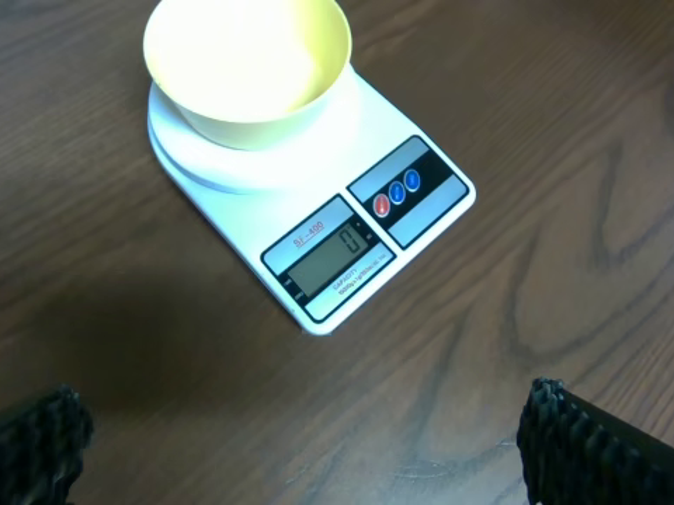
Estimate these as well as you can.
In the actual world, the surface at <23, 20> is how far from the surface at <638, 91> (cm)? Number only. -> 50.6
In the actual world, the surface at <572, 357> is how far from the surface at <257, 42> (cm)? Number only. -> 28.4
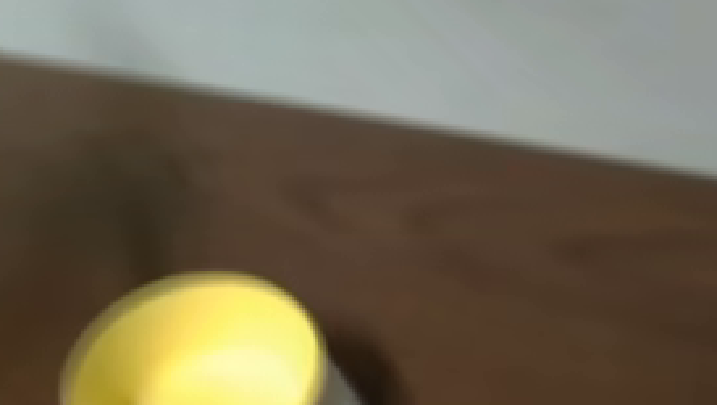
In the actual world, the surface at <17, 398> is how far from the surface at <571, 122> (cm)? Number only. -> 41.8
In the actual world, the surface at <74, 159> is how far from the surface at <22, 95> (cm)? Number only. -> 13.2
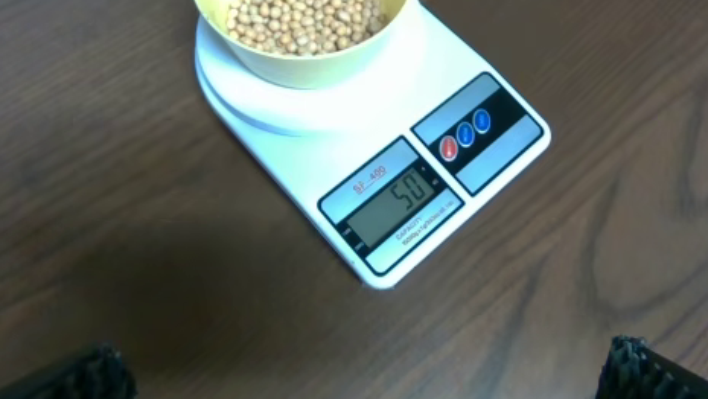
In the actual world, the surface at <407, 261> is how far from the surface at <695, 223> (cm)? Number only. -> 18.4
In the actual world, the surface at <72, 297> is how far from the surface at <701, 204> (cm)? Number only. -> 37.6
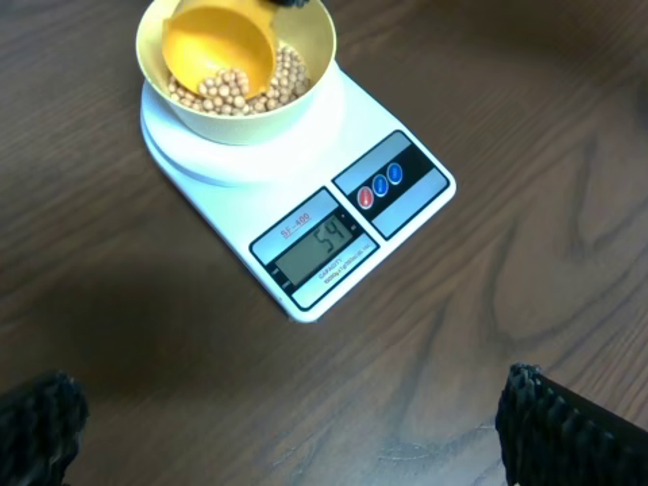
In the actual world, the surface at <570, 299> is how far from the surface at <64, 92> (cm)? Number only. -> 40.0
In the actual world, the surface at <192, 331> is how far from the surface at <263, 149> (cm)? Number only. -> 12.4
